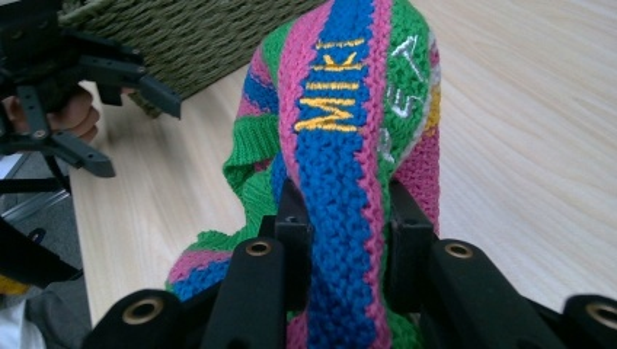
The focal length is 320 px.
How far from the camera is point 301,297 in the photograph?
0.076 metres

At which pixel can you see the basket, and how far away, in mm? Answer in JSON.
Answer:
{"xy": [197, 35], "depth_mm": 317}

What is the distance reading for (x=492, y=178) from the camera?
235 mm

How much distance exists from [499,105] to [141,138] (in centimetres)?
35.4

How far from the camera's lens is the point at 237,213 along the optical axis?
0.272 m

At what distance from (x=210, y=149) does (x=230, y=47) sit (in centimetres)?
11.6

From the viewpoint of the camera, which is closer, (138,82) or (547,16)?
(138,82)

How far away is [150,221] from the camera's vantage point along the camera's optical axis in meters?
0.289

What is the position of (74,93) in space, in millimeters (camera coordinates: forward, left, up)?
(272, 202, 70)

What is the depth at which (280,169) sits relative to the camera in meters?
0.117

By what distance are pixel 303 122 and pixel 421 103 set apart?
0.031m

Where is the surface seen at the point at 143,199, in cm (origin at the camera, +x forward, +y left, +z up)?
(30.4, 15.9, -2.5)

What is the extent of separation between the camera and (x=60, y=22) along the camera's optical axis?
0.257 m

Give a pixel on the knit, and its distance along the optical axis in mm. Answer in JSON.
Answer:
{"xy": [342, 146], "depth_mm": 75}

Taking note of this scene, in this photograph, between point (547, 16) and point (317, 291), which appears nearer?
point (317, 291)

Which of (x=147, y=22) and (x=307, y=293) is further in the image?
(x=147, y=22)

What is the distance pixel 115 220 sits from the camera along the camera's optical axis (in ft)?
0.981

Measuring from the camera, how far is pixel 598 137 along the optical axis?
0.231 metres

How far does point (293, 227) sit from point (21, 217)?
1.648 metres
